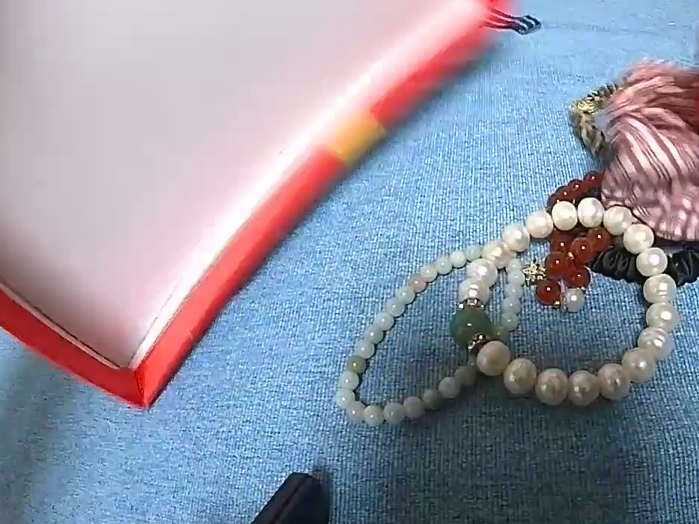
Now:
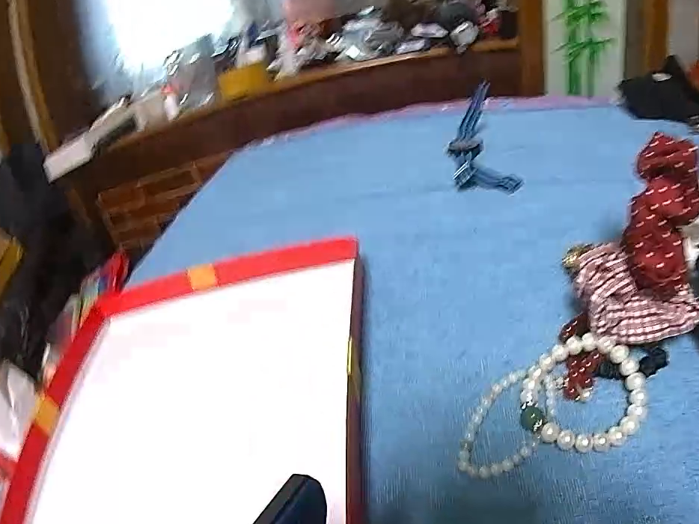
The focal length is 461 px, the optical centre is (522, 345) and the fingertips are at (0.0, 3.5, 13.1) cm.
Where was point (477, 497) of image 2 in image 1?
[358, 450]
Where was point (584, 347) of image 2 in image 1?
[582, 220]
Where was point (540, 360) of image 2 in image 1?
[506, 233]
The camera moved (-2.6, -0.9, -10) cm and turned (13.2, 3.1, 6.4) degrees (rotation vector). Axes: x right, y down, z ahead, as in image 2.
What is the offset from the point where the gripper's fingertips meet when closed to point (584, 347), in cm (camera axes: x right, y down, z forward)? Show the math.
Match in image 1: (582, 220)
Lens distortion: small
With the camera's turn undone = (582, 220) rotated by (-13.2, -3.1, -6.4) degrees = (547, 325)
Disparity in x = 547 - 584 = -37 px
Pixels from centre = 547 - 522 = 25 px
Depth = (focal length * move right - pixels from centre * move ahead) / disparity = (461 * (-2.6) - 25 * (-10)) / (-37) = (-1198.6 - (-250)) / (-37) = -948.6 / (-37) = 25.6 cm
Right of the camera = (x - centre x) * depth / focal length = (584 - 522) * 25.6 / 461 = 3.4 cm
Down from the camera = (y - centre y) * depth / focal length = (347 - 345) * 25.6 / 461 = 0.1 cm
From the fingertips = (right, down, depth) - fingertips = (3.4, 0.1, 25.6) - (0.0, 3.5, 13.1) = (3.4, -3.4, 12.5) cm
Is that point where the fingertips would close? no
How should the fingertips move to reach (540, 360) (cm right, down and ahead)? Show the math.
Match in image 1: (506, 233)
Lens distortion: small
With the camera's turn undone = (506, 233) rotated by (-13.2, -3.1, -6.4) degrees = (475, 345)
Disparity in x = 475 - 540 = -65 px
Pixels from centre = 475 - 522 = -47 px
Depth = (focal length * move right - pixels from centre * move ahead) / disparity = (461 * (-2.6) - (-47) * (-10)) / (-65) = (-1198.6 - 470) / (-65) = -1668.6 / (-65) = 25.7 cm
Right of the camera = (x - centre x) * depth / focal length = (540 - 522) * 25.7 / 461 = 1.0 cm
Down from the camera = (y - centre y) * depth / focal length = (360 - 345) * 25.7 / 461 = 0.8 cm
From the fingertips = (right, down, depth) - fingertips = (1.0, 0.8, 25.7) - (0.0, 3.5, 13.1) = (1.0, -2.7, 12.6) cm
Is that point where the fingertips would close? no
